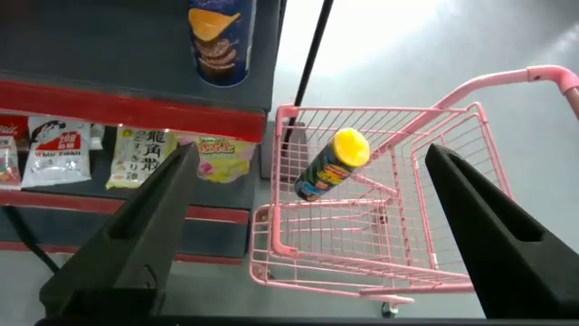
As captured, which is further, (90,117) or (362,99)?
(362,99)

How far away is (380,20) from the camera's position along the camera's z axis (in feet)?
6.580

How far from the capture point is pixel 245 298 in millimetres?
1111

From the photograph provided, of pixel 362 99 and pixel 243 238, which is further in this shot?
pixel 362 99

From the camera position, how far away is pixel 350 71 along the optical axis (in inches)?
70.65

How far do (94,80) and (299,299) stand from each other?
107.0cm

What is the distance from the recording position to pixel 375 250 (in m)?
1.267

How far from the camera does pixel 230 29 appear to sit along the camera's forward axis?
0.277 metres

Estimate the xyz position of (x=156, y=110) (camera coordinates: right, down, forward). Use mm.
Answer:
(-152, -61, 337)

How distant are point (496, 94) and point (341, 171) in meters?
1.917

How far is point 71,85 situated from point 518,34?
9.547 feet

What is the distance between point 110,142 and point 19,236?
55.6 centimetres

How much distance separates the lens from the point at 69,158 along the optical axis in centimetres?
67.0

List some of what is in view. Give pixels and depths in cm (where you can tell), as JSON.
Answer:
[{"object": "yellow lid", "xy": [351, 148], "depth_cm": 48.9}, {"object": "pink wire cart", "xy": [380, 115]}]

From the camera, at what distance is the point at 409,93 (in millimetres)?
1817

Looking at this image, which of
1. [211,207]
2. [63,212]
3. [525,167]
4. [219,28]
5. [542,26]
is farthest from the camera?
[542,26]

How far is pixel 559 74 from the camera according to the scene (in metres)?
0.589

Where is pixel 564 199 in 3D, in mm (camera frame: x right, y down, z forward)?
(1550, 202, 1669)
